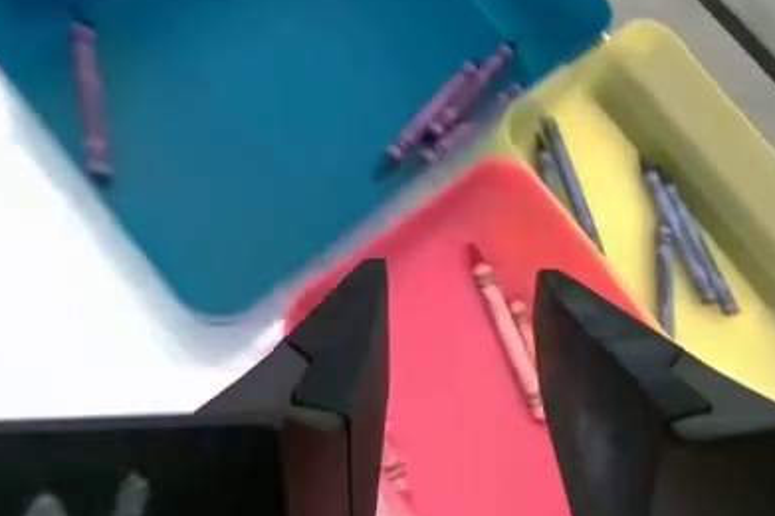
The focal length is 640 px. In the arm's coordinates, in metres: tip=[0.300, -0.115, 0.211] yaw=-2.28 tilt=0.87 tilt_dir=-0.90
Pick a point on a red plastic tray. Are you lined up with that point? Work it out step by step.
Red plastic tray: pixel (460, 346)
Spot straight below the gripper: (329, 438)
Gap right in the picture ~ 0.058 m
Gap up in the picture ~ 0.041 m
Picture right, in the arm's axes = (cos(yaw), sin(yaw)) = (cos(-2.28), sin(-2.28)) = (-0.651, -0.759)
Picture up, in the arm's axes = (-sin(yaw), cos(yaw)) = (0.759, -0.651)
Move = gap right * picture right + gap up * picture up = 0.058 * (-0.651, -0.759) + 0.041 * (0.759, -0.651) = (-0.007, -0.071) m
Goal = tip + move = (0.300, -0.115) + (-0.007, -0.071) = (0.293, -0.186) m
Distance to move = sqrt((-0.007)**2 + (-0.071)**2) = 0.071 m
Lined up (within 0.02 m)? 0.071 >= 0.02, so no
